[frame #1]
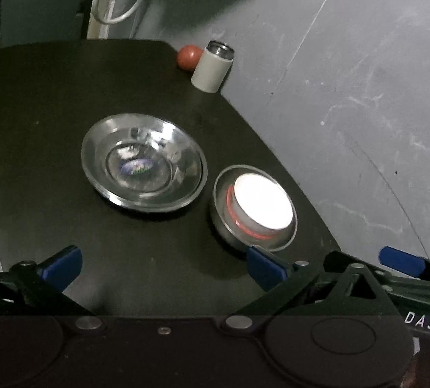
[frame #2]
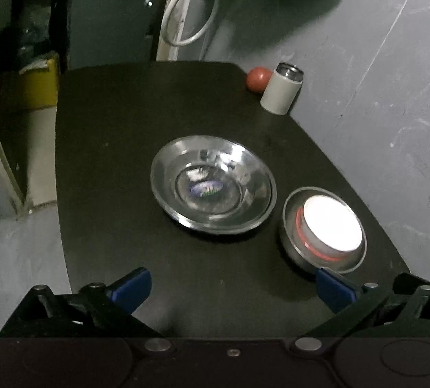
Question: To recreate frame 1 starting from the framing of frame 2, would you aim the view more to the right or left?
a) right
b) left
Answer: a) right

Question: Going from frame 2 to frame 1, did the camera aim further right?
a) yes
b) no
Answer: a) yes

